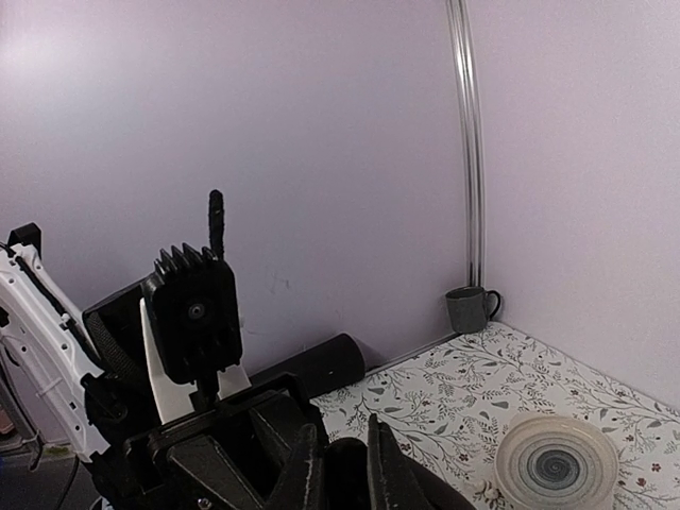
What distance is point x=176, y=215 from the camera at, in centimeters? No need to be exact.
roughly 54 centimeters

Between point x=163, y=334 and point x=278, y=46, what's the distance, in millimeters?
roughly 562 millimeters

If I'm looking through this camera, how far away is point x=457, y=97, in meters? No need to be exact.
roughly 0.71 meters

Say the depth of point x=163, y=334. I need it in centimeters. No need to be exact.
roughly 12 centimeters

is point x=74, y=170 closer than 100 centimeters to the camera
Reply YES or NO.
YES

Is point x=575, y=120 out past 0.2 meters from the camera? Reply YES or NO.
YES

